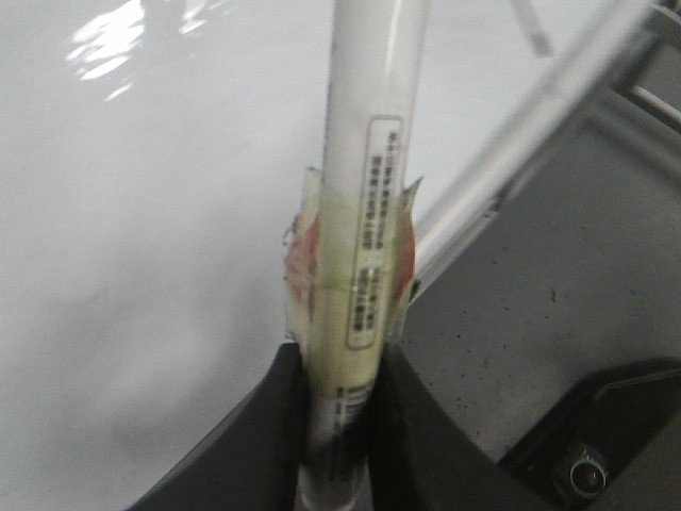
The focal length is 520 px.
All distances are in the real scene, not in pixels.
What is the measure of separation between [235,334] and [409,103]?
0.497 feet

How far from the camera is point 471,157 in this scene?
0.23 m

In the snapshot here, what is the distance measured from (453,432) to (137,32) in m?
0.14

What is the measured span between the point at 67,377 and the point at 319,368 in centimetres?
12.8

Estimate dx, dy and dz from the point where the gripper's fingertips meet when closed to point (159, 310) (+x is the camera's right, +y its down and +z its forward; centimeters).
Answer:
(-6.6, -0.5, 7.5)

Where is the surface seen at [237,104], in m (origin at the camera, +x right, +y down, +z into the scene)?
(-0.035, -0.044, 0.179)

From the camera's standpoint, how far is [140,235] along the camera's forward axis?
17.9 centimetres

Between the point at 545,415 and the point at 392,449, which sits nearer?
the point at 392,449

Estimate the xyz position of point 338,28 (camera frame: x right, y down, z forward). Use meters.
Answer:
(0.000, -0.031, 0.080)

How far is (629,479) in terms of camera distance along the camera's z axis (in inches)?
28.60

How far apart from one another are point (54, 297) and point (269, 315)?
7.8cm

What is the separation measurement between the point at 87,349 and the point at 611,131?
3.776 feet

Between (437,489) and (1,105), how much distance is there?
15.0 cm

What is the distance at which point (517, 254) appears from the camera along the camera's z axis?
1.06m

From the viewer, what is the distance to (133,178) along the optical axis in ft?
0.56

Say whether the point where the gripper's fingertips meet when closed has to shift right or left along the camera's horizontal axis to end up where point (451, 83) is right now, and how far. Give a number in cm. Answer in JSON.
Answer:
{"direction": "right", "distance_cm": 4.6}

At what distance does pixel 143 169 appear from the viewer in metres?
0.17

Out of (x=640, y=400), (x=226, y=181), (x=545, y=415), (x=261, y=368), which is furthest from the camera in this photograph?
(x=545, y=415)

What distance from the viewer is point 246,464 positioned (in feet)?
0.23

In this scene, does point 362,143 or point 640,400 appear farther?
point 640,400

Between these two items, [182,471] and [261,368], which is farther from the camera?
[261,368]

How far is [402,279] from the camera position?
104 mm

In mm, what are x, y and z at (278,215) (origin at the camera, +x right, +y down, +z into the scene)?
(-24, -7, 201)

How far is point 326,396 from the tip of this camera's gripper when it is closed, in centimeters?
1.8

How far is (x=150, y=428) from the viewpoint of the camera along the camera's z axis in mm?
208

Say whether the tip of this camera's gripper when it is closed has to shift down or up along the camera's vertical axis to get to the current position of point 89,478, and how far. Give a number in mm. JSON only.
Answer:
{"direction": "down", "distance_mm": 61}

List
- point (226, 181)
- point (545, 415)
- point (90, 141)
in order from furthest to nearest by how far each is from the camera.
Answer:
1. point (545, 415)
2. point (226, 181)
3. point (90, 141)
